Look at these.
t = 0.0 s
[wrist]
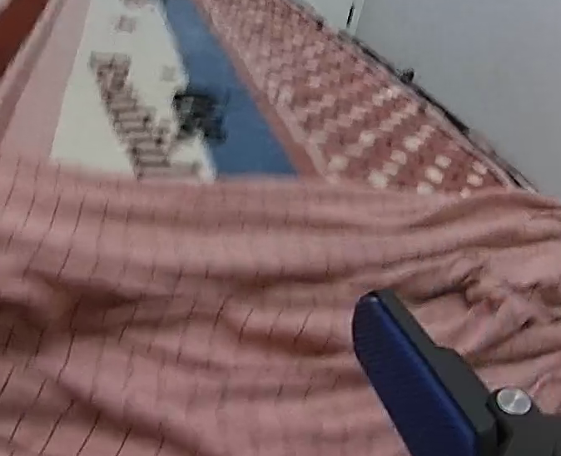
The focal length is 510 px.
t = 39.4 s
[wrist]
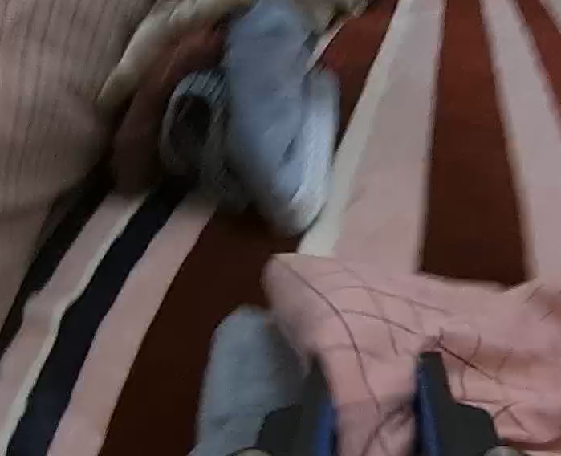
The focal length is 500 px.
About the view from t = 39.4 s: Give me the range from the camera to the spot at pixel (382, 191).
14.3 in
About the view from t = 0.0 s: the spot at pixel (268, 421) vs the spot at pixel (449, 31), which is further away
The spot at pixel (449, 31)
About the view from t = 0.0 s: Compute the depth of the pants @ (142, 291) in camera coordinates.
10.5 in
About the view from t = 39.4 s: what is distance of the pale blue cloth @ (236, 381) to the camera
8.3 in
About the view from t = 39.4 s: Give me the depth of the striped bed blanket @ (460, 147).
16.0 in
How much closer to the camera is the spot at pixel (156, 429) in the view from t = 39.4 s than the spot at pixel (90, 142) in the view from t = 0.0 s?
7.3 in
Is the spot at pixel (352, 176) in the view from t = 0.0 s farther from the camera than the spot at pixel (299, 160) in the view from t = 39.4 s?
Yes
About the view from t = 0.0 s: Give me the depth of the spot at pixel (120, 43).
25.6 in
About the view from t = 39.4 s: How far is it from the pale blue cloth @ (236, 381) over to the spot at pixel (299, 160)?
7.2 in
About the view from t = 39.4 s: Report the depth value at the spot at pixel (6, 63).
10.0 in
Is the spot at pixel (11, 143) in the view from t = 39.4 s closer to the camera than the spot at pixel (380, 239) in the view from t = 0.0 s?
Yes
